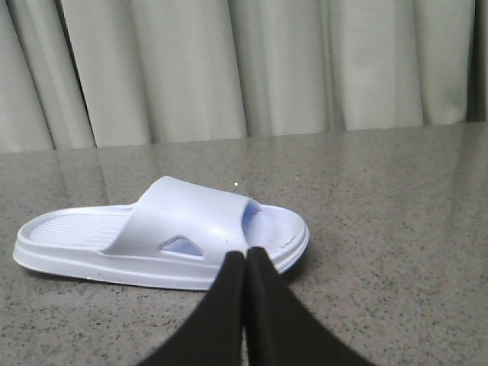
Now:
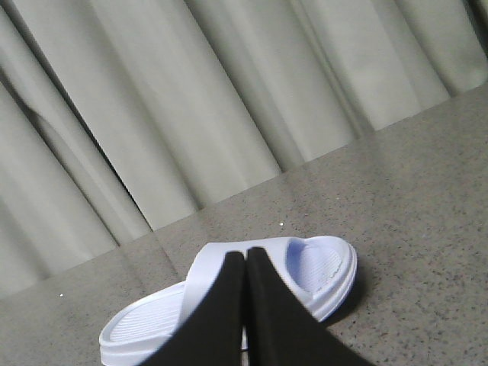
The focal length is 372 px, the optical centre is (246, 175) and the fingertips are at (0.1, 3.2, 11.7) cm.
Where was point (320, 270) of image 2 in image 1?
[269, 237]
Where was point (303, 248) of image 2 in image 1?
[257, 212]
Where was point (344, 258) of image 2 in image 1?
[298, 234]
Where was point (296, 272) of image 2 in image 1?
[246, 232]
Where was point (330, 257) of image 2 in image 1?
[282, 229]
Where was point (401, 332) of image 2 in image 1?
[330, 316]
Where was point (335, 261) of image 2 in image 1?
[287, 234]
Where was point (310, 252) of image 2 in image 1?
[263, 218]
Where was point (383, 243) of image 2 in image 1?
[331, 232]
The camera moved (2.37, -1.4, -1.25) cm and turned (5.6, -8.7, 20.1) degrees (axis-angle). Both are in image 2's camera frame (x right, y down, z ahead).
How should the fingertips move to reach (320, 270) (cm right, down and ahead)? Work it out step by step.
Match in image 1: (269, 237)
Lens distortion: small
With the camera's turn undone = (269, 237) rotated by (-5.6, 8.7, -20.1) degrees = (354, 254)
Disparity in x = 354 − 320 = 34 px
Pixels from centre = 354 − 246 = 108 px
Depth = (focal length × move right − pixels from centre × move ahead) / disparity = (372 × 2.37 − 108 × (-1.25)) / 34 = (881.64 − (-135)) / 34 = 1016.64 / 34 = 29.9 cm
Right of the camera = (x − centre x) × depth / focal length = (320 − 246) × 29.9 / 372 = 5.9 cm
Down from the camera = (y − centre y) × depth / focal length = (270 − 175) × 29.9 / 372 = 7.6 cm
Offset = (right, down, depth) − fingertips = (5.9, 7.6, 29.9) − (0.1, 3.2, 11.7) = (5.8, 4.4, 18.2) cm
If I closed now, would that point be between the fingertips? no
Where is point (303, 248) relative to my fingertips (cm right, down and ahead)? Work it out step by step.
Match in image 1: (257, 212)
Lens distortion: small
With the camera's turn undone = (257, 212) rotated by (-5.6, 8.7, -20.1) degrees = (333, 233)
Disparity in x = 333 − 303 = 30 px
Pixels from centre = 333 − 246 = 87 px
Depth = (focal length × move right − pixels from centre × move ahead) / disparity = (372 × 2.37 − 87 × (-1.25)) / 30 = (881.64 − (-108.75)) / 30 = 990.39 / 30 = 33.0 cm
Right of the camera = (x − centre x) × depth / focal length = (303 − 246) × 33.0 / 372 = 5.1 cm
Down from the camera = (y − centre y) × depth / focal length = (248 − 175) × 33.0 / 372 = 6.5 cm
Offset = (right, down, depth) − fingertips = (5.1, 6.5, 33.0) − (0.1, 3.2, 11.7) = (5.0, 3.3, 21.3) cm
If I closed now, would that point be between the fingertips? no
